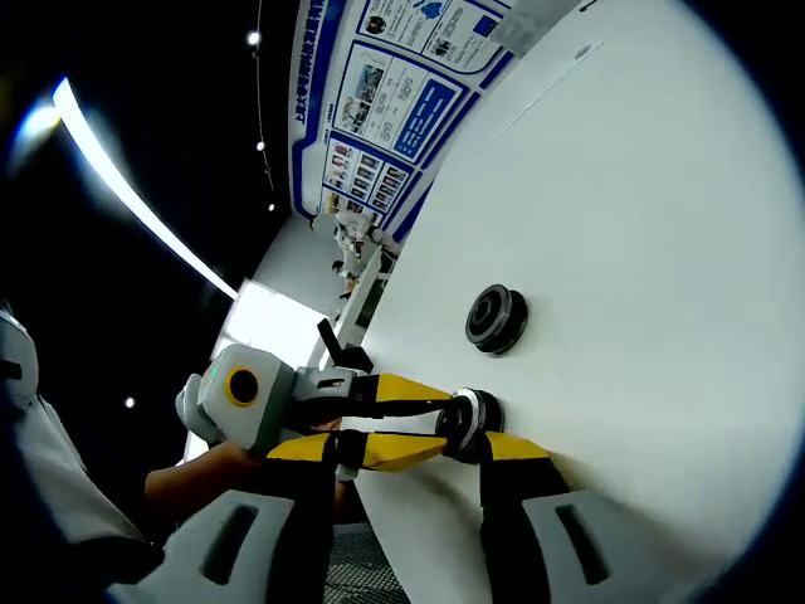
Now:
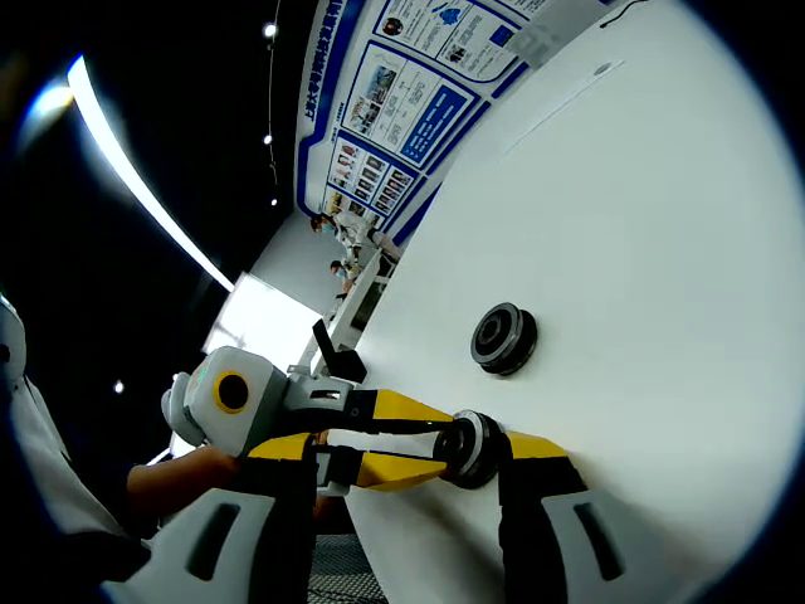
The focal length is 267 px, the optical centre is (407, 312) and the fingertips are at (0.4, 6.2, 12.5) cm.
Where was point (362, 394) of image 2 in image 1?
[365, 379]
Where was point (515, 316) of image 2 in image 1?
[504, 296]
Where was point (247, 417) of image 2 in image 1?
[258, 409]
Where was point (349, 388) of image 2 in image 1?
[352, 375]
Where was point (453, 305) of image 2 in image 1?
[450, 291]
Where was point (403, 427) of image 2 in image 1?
[405, 408]
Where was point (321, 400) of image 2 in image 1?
[327, 389]
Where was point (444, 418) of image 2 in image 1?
[443, 396]
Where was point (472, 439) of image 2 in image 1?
[469, 415]
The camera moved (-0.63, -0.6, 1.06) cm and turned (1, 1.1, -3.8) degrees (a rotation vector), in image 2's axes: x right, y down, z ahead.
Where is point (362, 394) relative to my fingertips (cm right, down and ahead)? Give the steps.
In image 1: (365, 379)
Lens distortion: too large to triangulate
Depth by eye ≈ 16.1 cm
Right of the camera ≈ -2.8 cm
Down from the camera ≈ 5.2 cm
From the fingertips = (right, down, depth) - fingertips = (-2.8, 5.2, 16.1) - (0.4, 6.2, 12.5) = (-3.2, -1.0, 3.6) cm
Between the fingers? no
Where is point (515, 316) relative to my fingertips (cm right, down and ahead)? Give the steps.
In image 1: (504, 296)
Lens distortion: too large to triangulate
Depth by eye ≈ 14.2 cm
Right of the camera ≈ 6.1 cm
Down from the camera ≈ 0.2 cm
From the fingertips = (right, down, depth) - fingertips = (6.1, 0.2, 14.2) - (0.4, 6.2, 12.5) = (5.7, -6.0, 1.7) cm
Between the fingers? no
